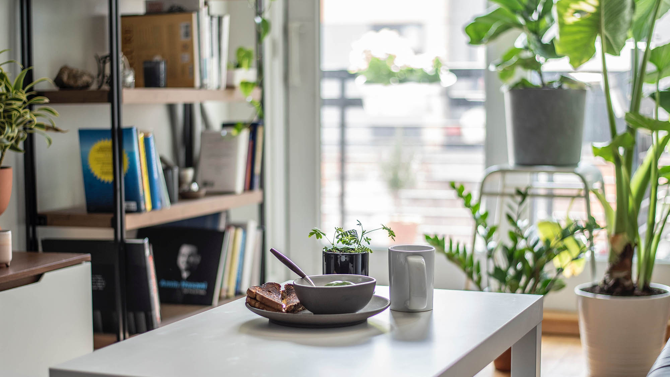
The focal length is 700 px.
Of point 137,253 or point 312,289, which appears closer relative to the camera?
point 312,289

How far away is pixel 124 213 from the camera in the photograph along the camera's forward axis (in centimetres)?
198

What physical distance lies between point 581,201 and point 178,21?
72.3 inches

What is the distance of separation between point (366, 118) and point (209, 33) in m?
1.03

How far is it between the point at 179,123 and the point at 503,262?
58.9 inches

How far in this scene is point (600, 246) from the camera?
3.02m

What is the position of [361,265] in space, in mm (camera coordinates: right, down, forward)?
(49, 141, 1290)

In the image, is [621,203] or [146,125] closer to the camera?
[621,203]

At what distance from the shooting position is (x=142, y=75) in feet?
7.86

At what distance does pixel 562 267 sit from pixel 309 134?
4.74ft

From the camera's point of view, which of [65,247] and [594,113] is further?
[594,113]

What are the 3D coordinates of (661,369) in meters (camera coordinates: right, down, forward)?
(0.48, 0.27, 1.04)

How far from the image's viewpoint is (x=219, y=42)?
8.32 ft

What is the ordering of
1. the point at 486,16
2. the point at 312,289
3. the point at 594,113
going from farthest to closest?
the point at 594,113
the point at 486,16
the point at 312,289

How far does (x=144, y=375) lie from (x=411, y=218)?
2.44 metres

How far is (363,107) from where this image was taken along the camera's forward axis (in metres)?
3.29

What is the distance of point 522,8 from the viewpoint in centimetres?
240

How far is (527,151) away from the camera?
2.50 metres

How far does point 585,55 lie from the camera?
2.23 meters

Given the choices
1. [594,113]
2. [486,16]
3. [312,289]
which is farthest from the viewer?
[594,113]

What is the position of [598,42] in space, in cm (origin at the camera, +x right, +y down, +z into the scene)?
(104, -57, 275)

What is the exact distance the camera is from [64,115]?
2.21m

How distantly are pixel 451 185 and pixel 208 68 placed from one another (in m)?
0.93
